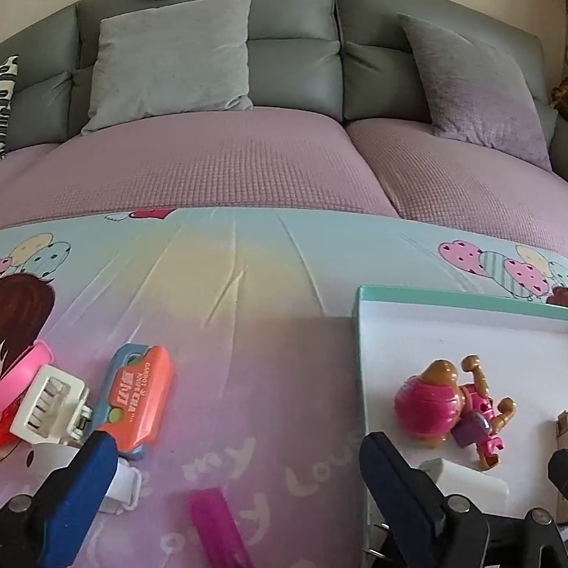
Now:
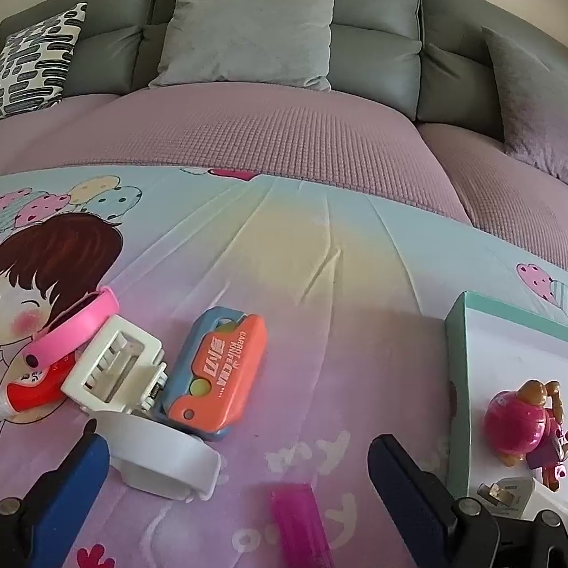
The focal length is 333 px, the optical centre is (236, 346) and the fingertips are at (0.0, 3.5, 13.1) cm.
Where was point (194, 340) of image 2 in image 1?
[110, 376]
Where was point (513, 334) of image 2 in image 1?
[429, 316]
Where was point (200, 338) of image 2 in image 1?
[114, 374]
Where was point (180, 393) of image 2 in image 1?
[101, 422]
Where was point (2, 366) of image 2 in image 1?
out of view
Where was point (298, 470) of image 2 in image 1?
[211, 477]
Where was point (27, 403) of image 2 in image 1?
out of view
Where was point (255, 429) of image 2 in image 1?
[170, 445]
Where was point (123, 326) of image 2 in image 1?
[52, 372]
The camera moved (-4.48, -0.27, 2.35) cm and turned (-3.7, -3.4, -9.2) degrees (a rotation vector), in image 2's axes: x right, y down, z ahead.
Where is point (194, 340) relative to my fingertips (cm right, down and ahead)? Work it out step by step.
Match in image 1: (110, 376)
Lens distortion: too large to triangulate
Depth ≈ 17.6 cm
Right of the camera = (x - centre x) × depth / focal length = (194 - 236) × 17.6 / 333 = -2.2 cm
Down from the camera = (y - centre y) × depth / focal length = (340 - 346) × 17.6 / 333 = -0.3 cm
From the fingertips = (right, down, depth) - fingertips = (-2.2, -0.3, 17.6) - (0.0, 3.5, 13.1) = (-2.2, -3.8, 4.5) cm
Between the fingers? no
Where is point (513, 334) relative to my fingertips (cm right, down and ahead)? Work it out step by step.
Match in image 1: (429, 316)
Lens distortion: too large to triangulate
Depth ≈ 17.7 cm
Right of the camera ≈ 19.8 cm
Down from the camera ≈ -0.8 cm
From the fingertips = (right, down, depth) - fingertips = (19.8, -0.8, 17.7) - (0.0, 3.5, 13.1) = (19.8, -4.3, 4.6) cm
Between the fingers? no
